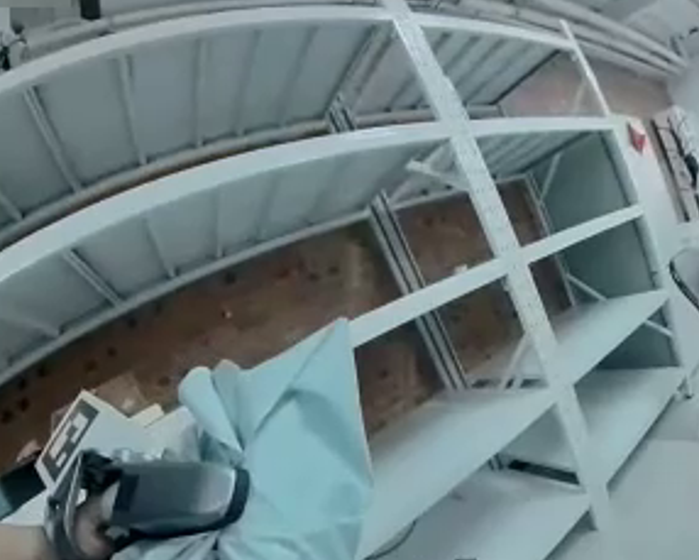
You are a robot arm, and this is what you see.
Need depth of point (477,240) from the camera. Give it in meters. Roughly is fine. Roughly 1.78 meters.
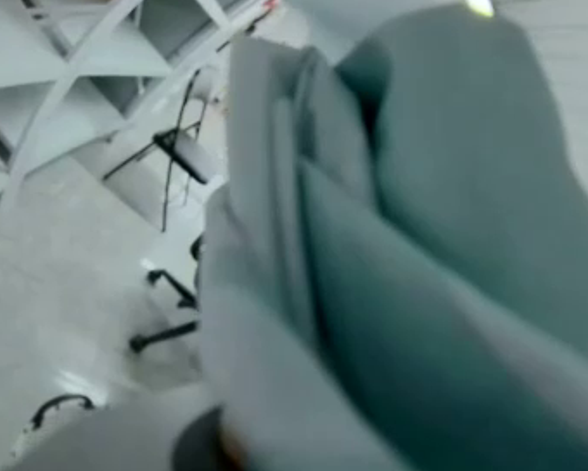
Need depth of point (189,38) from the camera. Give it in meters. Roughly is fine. Roughly 1.43 meters.
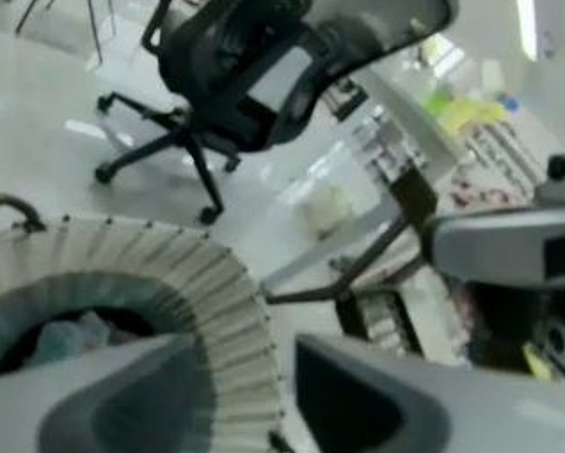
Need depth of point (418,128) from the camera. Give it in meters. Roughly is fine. Roughly 0.66 meters.
